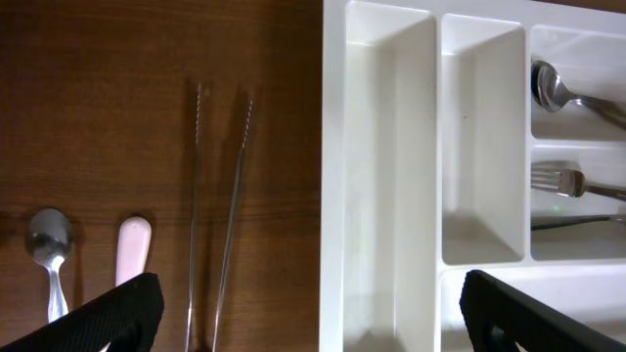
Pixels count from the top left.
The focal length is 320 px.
whats the distance to the spoon @ x=51, y=238 from the gripper fingers
Measure in centimeters.
23.3 centimetres
Does reaching the thin metal utensil @ x=242, y=151 mean moving the hand left or right?
left
What forward advance puts the fingertips level with the thin metal utensil @ x=242, y=151 (centimeters)?
17.3 centimetres
Identify whether the fork @ x=561, y=181 is left or right of the gripper in the image.
right
what's the forward distance to the fork @ x=561, y=181 from the fingertips along the approach axis
Measure in centimeters.
20.0 centimetres
